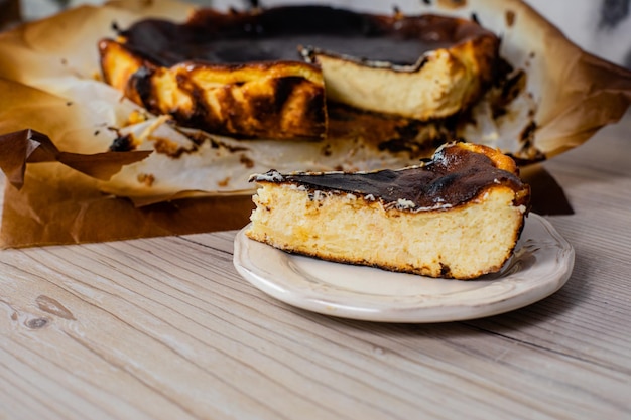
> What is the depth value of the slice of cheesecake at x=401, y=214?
roughly 46.4 centimetres
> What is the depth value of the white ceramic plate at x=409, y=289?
roughly 45.1 centimetres
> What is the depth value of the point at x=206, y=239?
roughly 54.8 centimetres
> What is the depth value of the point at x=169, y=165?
roughly 61.3 centimetres
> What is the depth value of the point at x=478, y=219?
roughly 45.7 centimetres
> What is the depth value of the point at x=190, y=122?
roughly 62.9 centimetres
